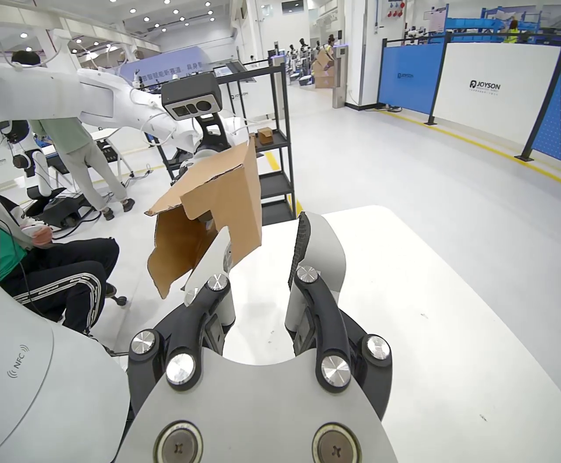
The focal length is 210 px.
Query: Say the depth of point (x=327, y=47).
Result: 3.96 meters
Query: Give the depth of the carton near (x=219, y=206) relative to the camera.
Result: 0.17 meters
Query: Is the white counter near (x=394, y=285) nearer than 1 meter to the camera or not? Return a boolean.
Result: True
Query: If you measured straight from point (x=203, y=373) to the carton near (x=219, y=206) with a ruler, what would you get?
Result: 0.13 meters
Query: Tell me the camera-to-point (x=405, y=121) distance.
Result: 3.13 meters
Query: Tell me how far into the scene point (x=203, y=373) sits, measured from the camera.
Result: 0.06 meters
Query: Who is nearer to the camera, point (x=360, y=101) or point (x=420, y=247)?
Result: Point (x=420, y=247)
